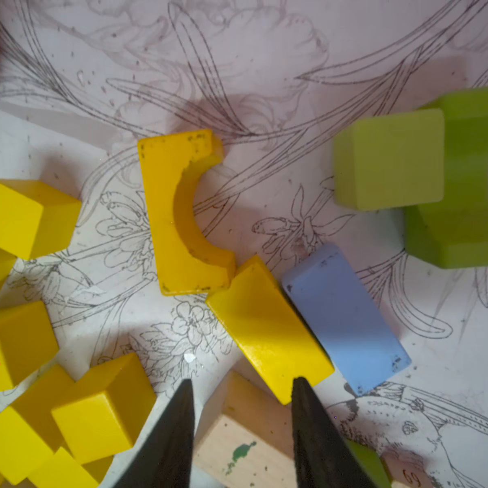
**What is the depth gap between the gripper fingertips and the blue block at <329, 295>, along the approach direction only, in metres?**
Around 0.035 m.

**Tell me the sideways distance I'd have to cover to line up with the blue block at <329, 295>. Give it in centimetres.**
3.7 cm to the right.

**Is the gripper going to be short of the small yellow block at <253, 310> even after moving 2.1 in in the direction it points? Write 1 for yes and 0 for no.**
0

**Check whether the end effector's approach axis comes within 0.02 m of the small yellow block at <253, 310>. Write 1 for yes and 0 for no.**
1

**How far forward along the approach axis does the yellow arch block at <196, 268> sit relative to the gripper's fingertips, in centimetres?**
Around 2.9 cm.

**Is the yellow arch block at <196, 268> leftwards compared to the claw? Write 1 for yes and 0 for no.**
1

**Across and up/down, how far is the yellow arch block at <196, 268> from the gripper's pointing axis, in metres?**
0.019 m to the left and 0.030 m up.

